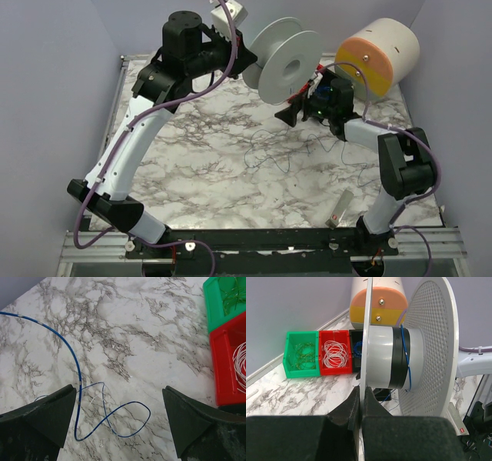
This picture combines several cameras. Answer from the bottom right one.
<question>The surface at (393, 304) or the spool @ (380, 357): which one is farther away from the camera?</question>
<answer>the surface at (393, 304)</answer>
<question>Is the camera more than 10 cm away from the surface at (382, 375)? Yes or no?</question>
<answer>yes</answer>
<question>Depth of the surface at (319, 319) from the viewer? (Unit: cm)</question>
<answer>approximately 69.6 cm</answer>
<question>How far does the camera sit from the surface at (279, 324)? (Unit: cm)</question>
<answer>approximately 54.4 cm</answer>
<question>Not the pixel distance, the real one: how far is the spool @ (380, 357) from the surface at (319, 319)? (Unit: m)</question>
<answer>approximately 0.630 m</answer>
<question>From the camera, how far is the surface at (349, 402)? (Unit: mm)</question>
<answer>approximately 100 mm</answer>
